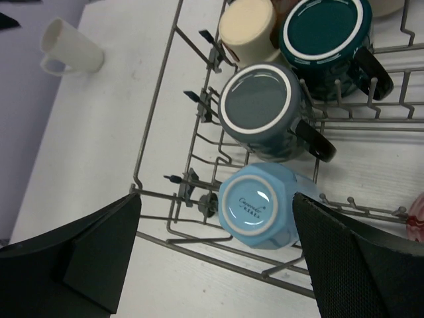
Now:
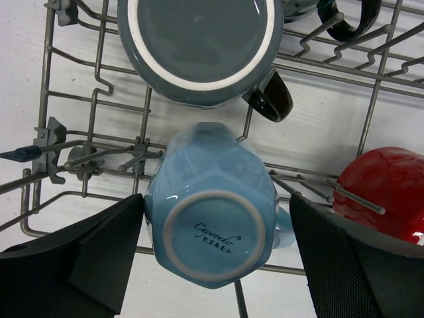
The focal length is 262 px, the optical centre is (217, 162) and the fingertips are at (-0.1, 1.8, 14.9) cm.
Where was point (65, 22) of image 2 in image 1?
[203, 120]
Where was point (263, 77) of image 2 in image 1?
[291, 122]
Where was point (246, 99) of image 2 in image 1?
[307, 150]
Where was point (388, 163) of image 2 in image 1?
out of view
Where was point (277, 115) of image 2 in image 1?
[323, 156]
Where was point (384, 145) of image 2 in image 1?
out of view
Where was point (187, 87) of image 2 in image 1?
[247, 132]
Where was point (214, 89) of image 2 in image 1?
[261, 131]
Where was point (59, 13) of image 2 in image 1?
[201, 117]
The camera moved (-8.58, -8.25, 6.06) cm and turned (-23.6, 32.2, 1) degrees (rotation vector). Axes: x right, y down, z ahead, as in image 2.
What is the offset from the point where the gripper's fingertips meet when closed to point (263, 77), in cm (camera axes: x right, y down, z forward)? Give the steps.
Same point in image 1: (291, 122)
Lens distortion: small
Without the rotation = (291, 122) rotated by (23.6, -32.2, -1) degrees = (135, -7)
Disparity in x = 135 - 263 = -128 px
Pixels from centre = 135 - 217 = -82 px
Depth = (focal length * move right - pixels from centre * move ahead) / disparity = (262 * (-8.58) - (-82) * 6.06) / (-128) = (-2247.96 - (-496.92)) / (-128) = -1751.04 / (-128) = 13.7 cm
Right of the camera = (x - centre x) * depth / focal length = (263 - 217) * 13.7 / 262 = 2.4 cm
Down from the camera = (y - centre y) * depth / focal length = (77 - 162) * 13.7 / 262 = -4.4 cm
From the fingertips = (right, down, depth) - fingertips = (2.4, -4.4, 13.7) - (-0.1, 1.8, 14.9) = (2.5, -6.2, -1.2) cm
Between the fingers? no
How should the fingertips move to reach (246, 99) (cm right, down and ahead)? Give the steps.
Same point in image 1: (307, 150)
Lens distortion: small
Without the rotation = (307, 150) rotated by (23.6, -32.2, -1) degrees = (153, 32)
Disparity in x = 153 - 246 = -93 px
Pixels from centre = 153 - 217 = -64 px
Depth = (focal length * move right - pixels from centre * move ahead) / disparity = (262 * (-8.58) - (-64) * 6.06) / (-93) = (-2247.96 - (-387.84)) / (-93) = -1860.12 / (-93) = 20.0 cm
Right of the camera = (x - centre x) * depth / focal length = (246 - 217) * 20.0 / 262 = 2.2 cm
Down from the camera = (y - centre y) * depth / focal length = (99 - 162) * 20.0 / 262 = -4.8 cm
From the fingertips = (right, down, depth) - fingertips = (2.2, -4.8, 20.0) - (-0.1, 1.8, 14.9) = (2.3, -6.6, 5.1) cm
Between the fingers? no
